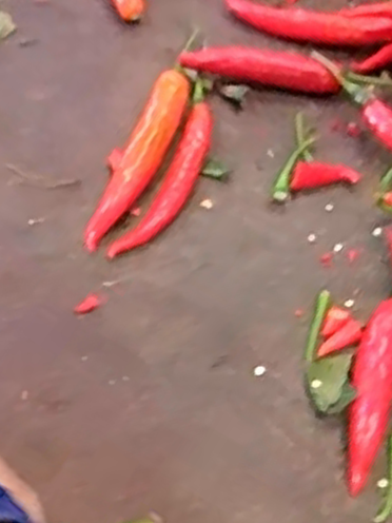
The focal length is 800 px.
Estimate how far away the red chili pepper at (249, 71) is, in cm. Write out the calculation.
Edges: (181, 54), (339, 83)
Actual size ≈ 10.7 cm
Apparent size = √((339 - 181)² + (83 - 54)²) = 161 px
Distance from the camera = focal length · actual size / apparent size = 800 · 10.7 / 161 = 53.2 cm
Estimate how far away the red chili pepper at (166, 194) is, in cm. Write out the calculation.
Edges: (204, 102), (111, 258)
Actual size ≈ 11.0 cm
Apparent size = √((204 - 111)² + (258 - 102)²) = 182 px
Distance from the camera = focal length · actual size / apparent size = 800 · 11.0 / 182 = 48.4 cm
